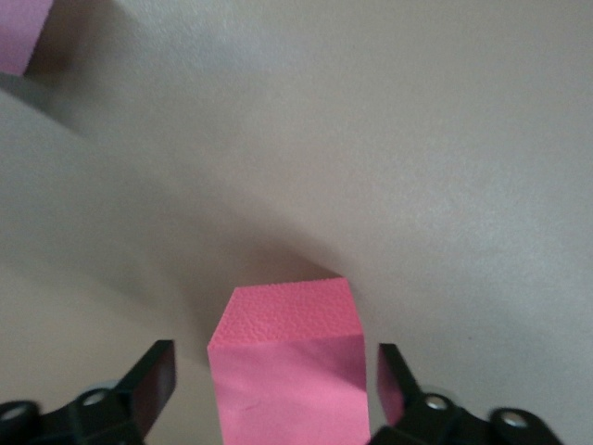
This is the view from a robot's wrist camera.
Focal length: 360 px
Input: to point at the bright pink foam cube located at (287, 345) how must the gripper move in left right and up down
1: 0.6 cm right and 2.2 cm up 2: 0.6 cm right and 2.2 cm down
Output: 1
